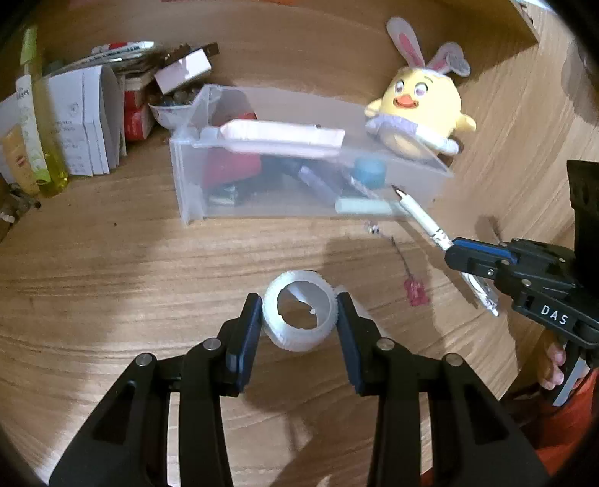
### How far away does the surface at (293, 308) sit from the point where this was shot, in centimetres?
15.6

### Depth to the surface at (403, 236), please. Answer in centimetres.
23.1

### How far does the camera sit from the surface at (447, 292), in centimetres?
19.3

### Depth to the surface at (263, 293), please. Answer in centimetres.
15.8

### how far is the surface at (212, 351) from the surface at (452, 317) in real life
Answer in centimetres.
20.0

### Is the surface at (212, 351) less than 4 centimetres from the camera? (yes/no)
no

